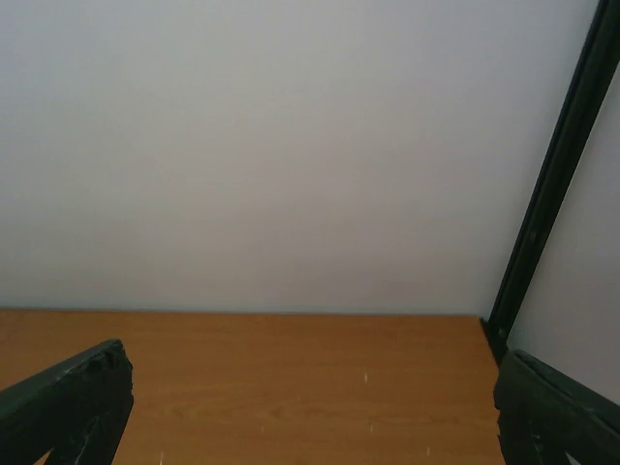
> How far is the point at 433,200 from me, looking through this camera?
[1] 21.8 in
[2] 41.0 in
[1] 21.8 in
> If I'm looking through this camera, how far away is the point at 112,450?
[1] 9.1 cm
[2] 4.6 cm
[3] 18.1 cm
[1] 9.1 cm
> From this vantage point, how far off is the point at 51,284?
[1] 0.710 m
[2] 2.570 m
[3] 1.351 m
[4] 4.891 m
[1] 0.710 m
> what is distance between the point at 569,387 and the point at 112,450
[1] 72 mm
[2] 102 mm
[2] 102 mm
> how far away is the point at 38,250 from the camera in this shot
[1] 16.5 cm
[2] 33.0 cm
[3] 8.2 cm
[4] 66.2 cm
[4] 66.2 cm
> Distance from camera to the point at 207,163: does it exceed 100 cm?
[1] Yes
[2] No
[2] No
